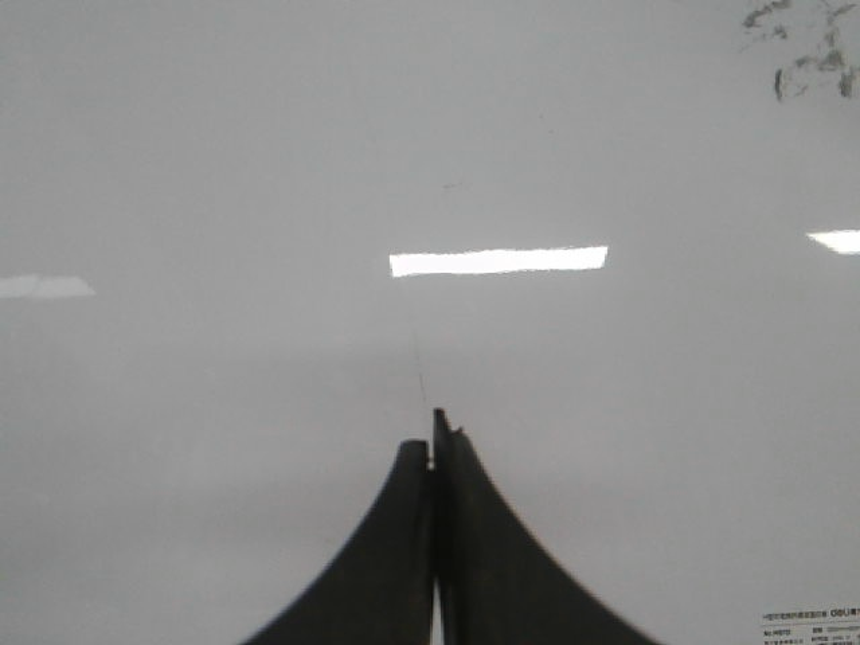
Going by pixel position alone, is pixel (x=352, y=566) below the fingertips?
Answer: yes
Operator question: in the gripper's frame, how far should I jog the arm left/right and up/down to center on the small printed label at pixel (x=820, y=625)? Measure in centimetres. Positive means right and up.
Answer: [16.9, -16.2]
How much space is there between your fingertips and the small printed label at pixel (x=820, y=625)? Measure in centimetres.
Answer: 26.6
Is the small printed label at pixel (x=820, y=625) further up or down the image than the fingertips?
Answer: down
